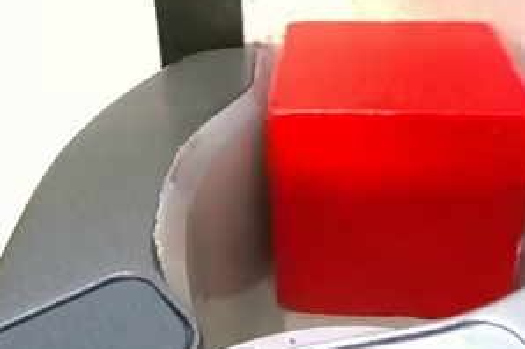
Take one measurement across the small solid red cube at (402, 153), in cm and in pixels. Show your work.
Physical size ≈ 5.4 cm
Edge pixels: (402, 23), (402, 316)
Size in the image = 316 - 23 = 293 px
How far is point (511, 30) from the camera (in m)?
0.135
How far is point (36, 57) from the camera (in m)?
0.148
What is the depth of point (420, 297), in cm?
11.3
